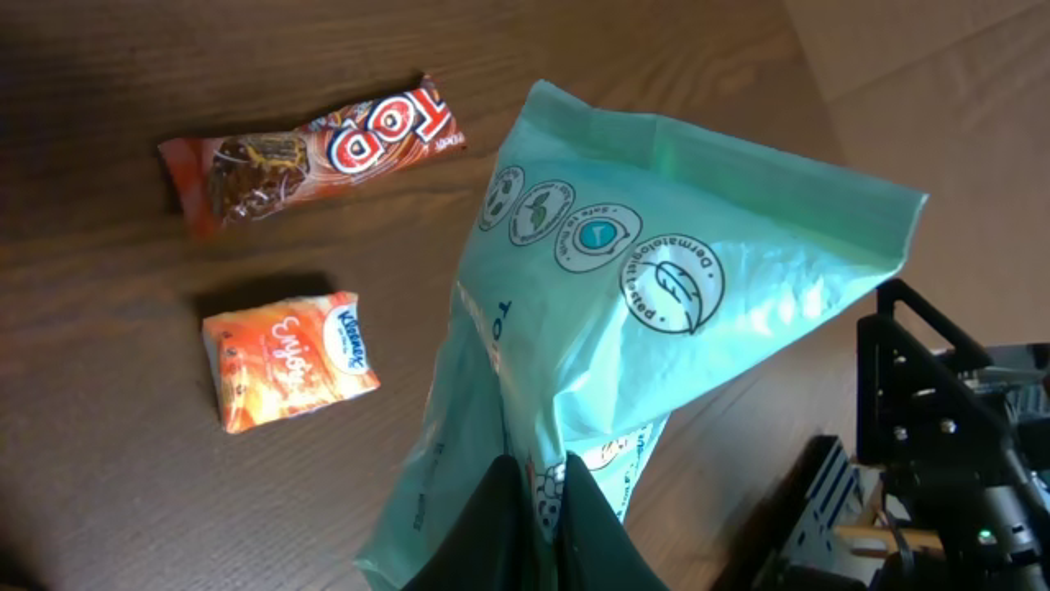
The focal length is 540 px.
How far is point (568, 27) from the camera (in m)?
0.450
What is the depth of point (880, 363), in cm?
29.0
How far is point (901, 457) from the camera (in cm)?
28.7
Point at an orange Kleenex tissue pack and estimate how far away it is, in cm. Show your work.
Position in the image: (286, 345)
Endpoints: (275, 303), (303, 413)
Apparent span = sqrt((303 - 275)^2 + (413 - 303)^2) = 114 px
Physical span: about 5.3 cm
Depth = focal length * physical span / apparent span = 540 * 5.3 / 114 = 25.1 cm
